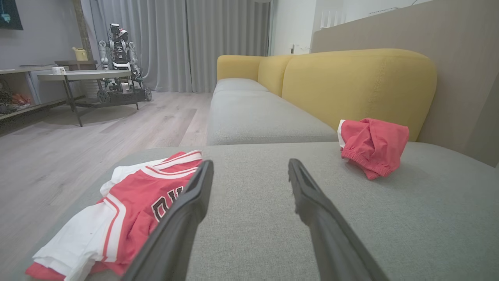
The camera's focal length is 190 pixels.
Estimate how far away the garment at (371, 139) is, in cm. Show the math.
Real size ≈ 12.0 cm
Endpoints: (364, 172), (376, 119)
Apparent size = √((376 - 364)² + (172 - 119)²) = 54 px
Depth = focal length × real size / apparent size = 190 × 12.0 / 54 = 42.2 cm
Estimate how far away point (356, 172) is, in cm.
41.5
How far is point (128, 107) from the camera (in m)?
2.384
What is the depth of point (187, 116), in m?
2.107
